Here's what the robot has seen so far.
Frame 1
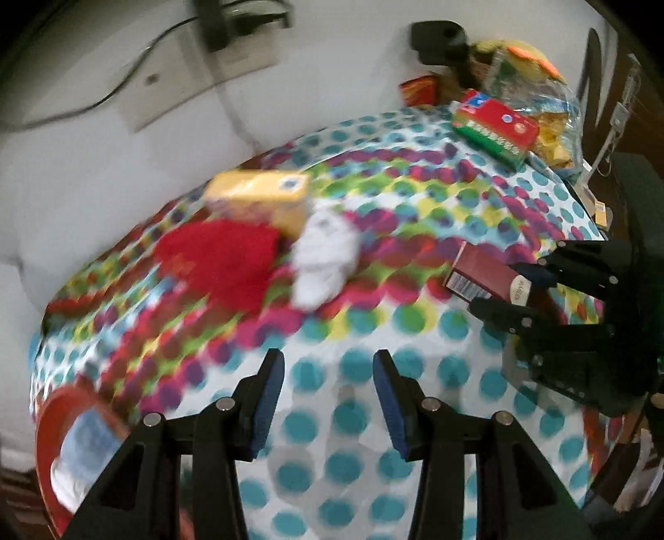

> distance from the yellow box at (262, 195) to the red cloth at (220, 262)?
~5.8cm
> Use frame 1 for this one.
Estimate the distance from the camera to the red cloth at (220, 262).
~17.4cm
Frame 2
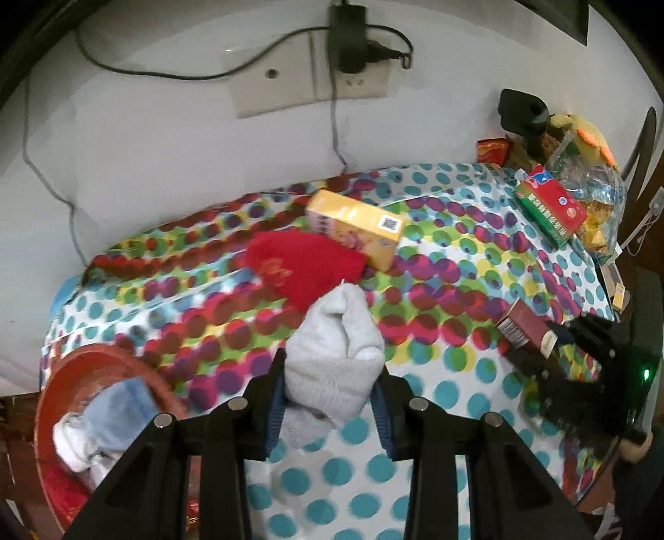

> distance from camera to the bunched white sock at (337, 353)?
~9.8cm
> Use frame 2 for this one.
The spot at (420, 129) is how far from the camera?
~28.5cm
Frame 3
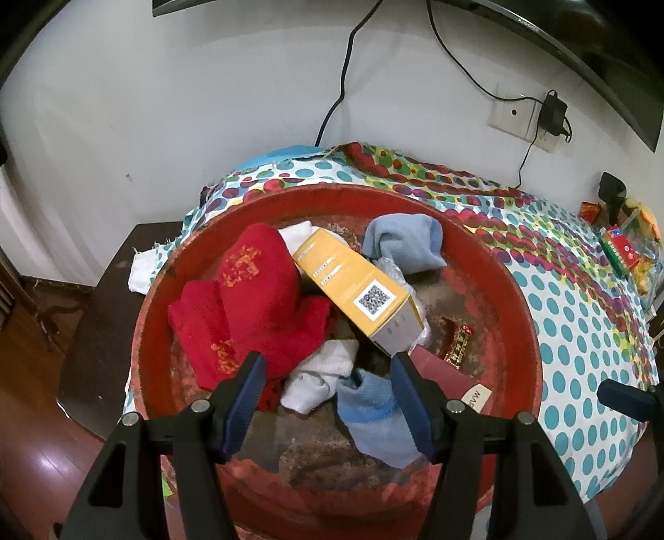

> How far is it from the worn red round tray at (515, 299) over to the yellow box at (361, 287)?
~16.2cm
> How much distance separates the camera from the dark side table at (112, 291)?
~39.1cm
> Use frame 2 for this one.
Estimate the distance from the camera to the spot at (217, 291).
~23.2cm
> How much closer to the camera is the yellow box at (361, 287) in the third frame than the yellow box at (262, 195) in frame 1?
4.1cm
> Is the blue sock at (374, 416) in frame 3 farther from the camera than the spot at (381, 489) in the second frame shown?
No
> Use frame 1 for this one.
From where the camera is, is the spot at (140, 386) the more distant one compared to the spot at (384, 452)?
Yes
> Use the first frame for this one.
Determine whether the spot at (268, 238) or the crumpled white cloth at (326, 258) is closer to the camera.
The crumpled white cloth at (326, 258)
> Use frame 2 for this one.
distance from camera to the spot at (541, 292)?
~21.0cm
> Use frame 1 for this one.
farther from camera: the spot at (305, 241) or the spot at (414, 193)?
The spot at (414, 193)
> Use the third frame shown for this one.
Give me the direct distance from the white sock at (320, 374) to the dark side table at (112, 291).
~50.7cm
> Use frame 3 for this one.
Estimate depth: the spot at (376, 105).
~32.4cm
